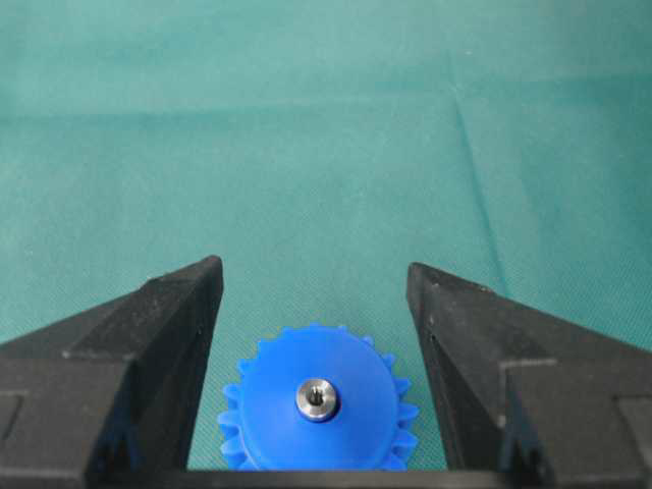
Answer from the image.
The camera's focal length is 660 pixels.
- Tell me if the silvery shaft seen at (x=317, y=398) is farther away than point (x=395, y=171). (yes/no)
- No.
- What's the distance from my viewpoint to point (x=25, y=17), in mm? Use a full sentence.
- Relative to the camera, point (x=25, y=17) sits at a depth of 345 millimeters.
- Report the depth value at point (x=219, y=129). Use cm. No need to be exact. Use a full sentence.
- The estimated depth of point (x=219, y=129) from the camera is 31 centimeters.
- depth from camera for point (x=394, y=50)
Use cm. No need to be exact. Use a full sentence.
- The depth of point (x=394, y=50) is 34 centimeters.
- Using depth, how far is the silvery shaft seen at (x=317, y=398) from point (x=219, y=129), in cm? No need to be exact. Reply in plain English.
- Straight-line distance, the silvery shaft seen at (x=317, y=398) to point (x=219, y=129): 16 centimeters.
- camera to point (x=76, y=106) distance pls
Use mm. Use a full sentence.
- Looking through the camera, point (x=76, y=106) is about 315 millimeters away.
